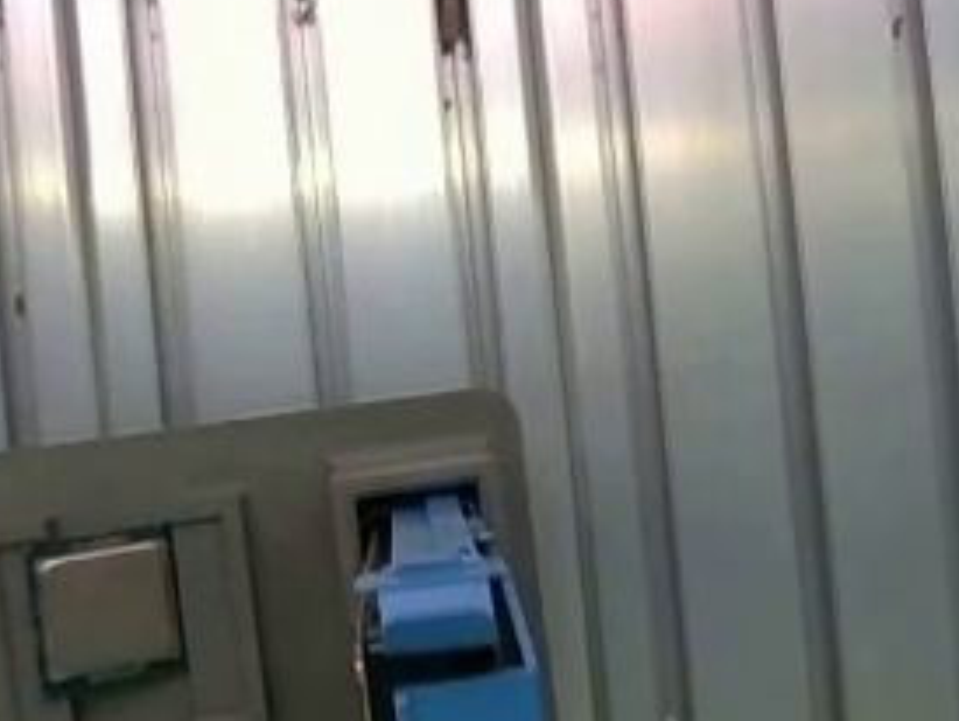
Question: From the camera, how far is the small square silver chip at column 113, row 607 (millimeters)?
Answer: Its depth is about 338 mm.

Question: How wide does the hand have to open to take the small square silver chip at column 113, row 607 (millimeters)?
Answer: 31 mm, roughly.

